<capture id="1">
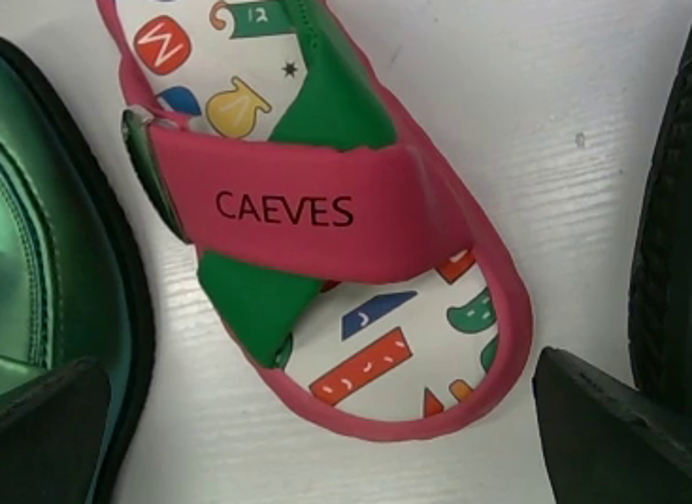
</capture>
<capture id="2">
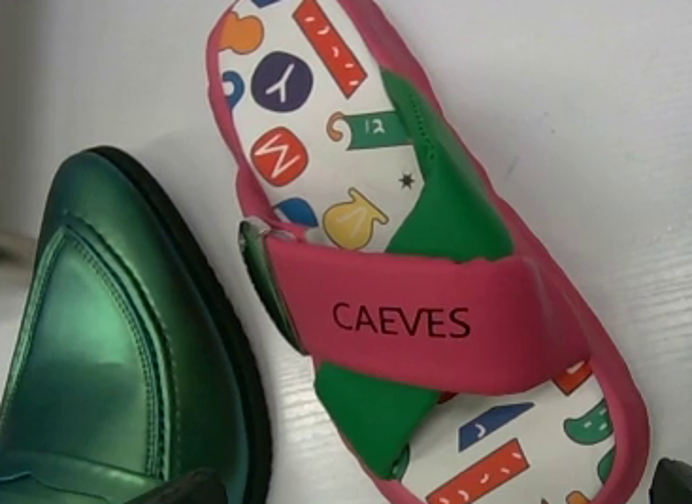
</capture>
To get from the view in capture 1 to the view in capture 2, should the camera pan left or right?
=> Left
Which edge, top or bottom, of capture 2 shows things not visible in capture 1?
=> Top
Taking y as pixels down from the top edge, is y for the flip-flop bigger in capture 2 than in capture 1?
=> Yes
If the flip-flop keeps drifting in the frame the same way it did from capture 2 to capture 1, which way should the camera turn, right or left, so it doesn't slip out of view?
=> Left
